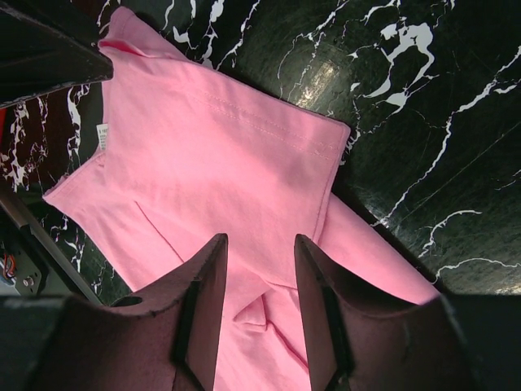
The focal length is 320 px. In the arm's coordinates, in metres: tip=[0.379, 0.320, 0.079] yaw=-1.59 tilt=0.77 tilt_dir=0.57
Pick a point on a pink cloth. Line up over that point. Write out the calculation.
Pink cloth: at (208, 156)
Going straight down, the gripper lands at: (299, 213)
Error right in the picture ≈ -0.066 m
Error up in the picture ≈ 0.031 m
Picture right, in the arm's axes = (cos(yaw), sin(yaw)) = (cos(-1.59), sin(-1.59)) = (-0.019, -1.000)
Picture up, in the arm's axes = (-sin(yaw), cos(yaw)) = (1.000, -0.019)
Move = error right × picture right + error up × picture up = -0.066 × (-0.019, -1.000) + 0.031 × (1.000, -0.019) = (0.032, 0.065) m
Target = tip + move = (0.379, 0.320) + (0.032, 0.065) = (0.411, 0.385) m
Distance to move = √(0.032² + 0.065²) = 0.072 m
Lined up already (within 0.02 m)? 0.072 ≥ 0.02, so no
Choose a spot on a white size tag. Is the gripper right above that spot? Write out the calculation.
White size tag: at (102, 128)
Going straight down, the gripper lands at: (299, 213)
Error right in the picture ≈ -0.197 m
Error up in the picture ≈ 0.049 m
Picture right, in the arm's axes = (cos(yaw), sin(yaw)) = (cos(-1.59), sin(-1.59)) = (-0.019, -1.000)
Picture up, in the arm's axes = (-sin(yaw), cos(yaw)) = (1.000, -0.019)
Move = error right × picture right + error up × picture up = -0.197 × (-0.019, -1.000) + 0.049 × (1.000, -0.019) = (0.053, 0.196) m
Target = tip + move = (0.379, 0.320) + (0.053, 0.196) = (0.432, 0.516) m
Distance to move = √(0.053² + 0.196²) = 0.203 m
Lined up (within 0.02 m)? 0.203 ≥ 0.02, so no
